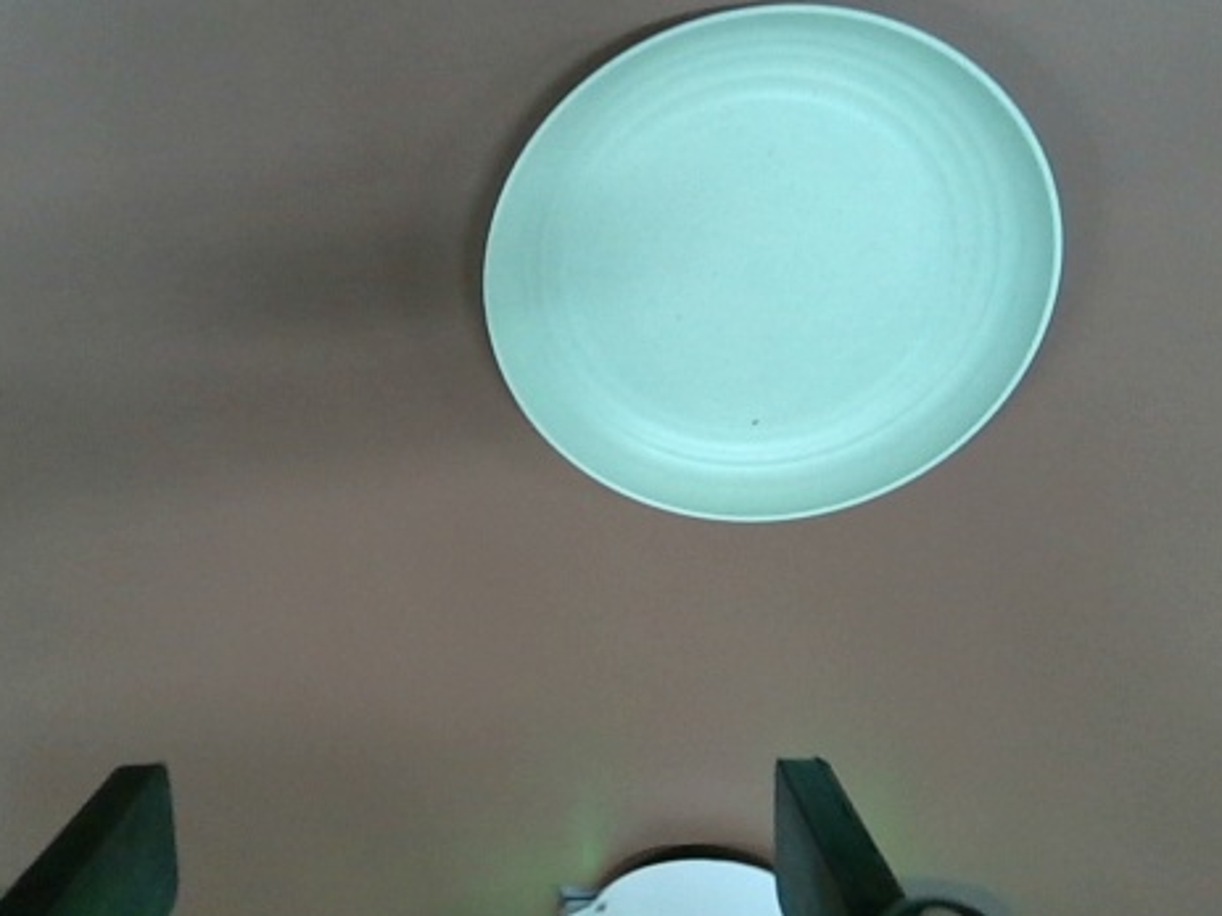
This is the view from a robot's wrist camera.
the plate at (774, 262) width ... 0.224 metres.
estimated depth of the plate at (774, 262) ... 0.420 metres.
